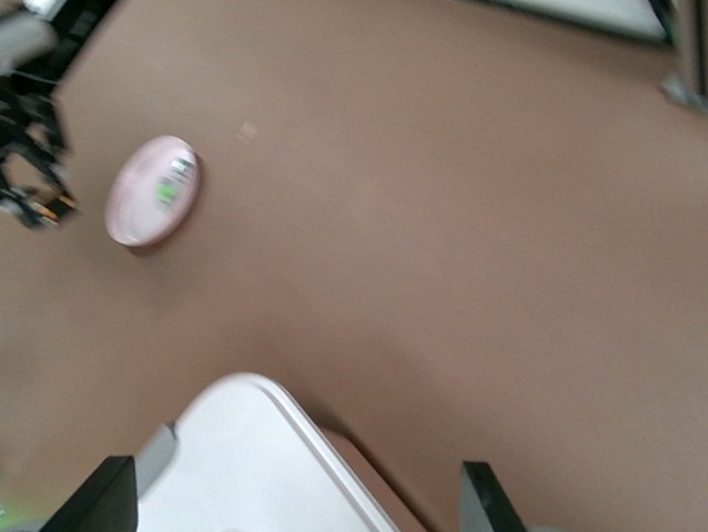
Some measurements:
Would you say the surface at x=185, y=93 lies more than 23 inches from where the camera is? yep
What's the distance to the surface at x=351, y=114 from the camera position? The depth is 69.8 centimetres.
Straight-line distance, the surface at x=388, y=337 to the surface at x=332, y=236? roughly 15.0 centimetres
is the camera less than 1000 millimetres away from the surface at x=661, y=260 yep
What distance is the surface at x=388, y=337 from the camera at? About 54.5 centimetres.
